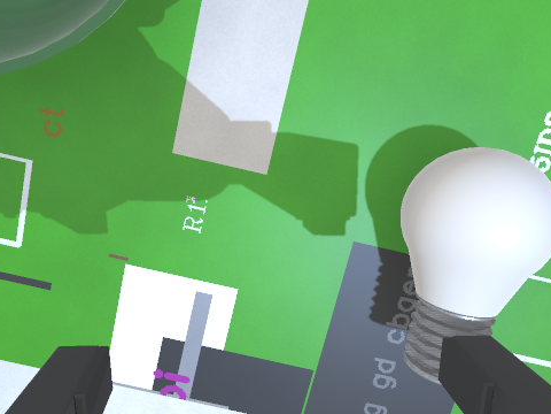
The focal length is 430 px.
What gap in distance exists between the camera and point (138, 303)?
6.74 inches

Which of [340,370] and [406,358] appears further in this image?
[340,370]

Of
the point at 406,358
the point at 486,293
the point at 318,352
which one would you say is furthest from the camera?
the point at 318,352

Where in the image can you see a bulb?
(472, 244)

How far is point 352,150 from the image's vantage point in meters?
0.164

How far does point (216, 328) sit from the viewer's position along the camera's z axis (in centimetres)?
17.5

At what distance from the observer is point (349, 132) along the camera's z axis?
0.162 meters

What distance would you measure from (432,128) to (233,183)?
77 mm

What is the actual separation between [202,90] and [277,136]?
33mm

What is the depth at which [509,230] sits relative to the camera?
12.4cm

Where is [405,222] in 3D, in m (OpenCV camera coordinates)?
(0.043, 0.005, 0.145)

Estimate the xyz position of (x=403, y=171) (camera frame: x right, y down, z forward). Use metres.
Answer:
(0.048, -0.013, 0.166)

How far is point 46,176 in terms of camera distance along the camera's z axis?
15.9 cm

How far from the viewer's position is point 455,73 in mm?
160

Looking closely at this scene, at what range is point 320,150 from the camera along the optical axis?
0.535ft

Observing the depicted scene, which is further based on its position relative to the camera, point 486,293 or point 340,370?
point 340,370

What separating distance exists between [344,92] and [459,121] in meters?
0.044

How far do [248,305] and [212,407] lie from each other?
5.0 cm
